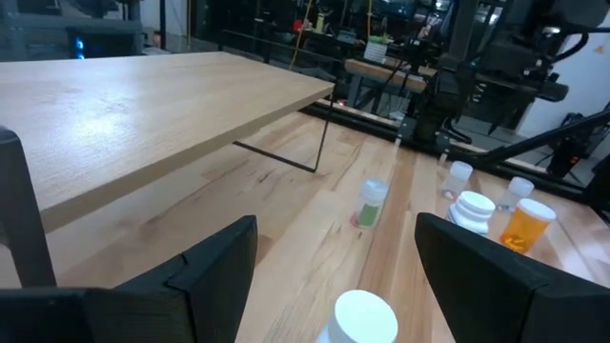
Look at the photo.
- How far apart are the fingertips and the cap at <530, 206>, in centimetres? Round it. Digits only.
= 42
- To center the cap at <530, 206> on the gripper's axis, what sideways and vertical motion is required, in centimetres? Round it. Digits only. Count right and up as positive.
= 29, -13
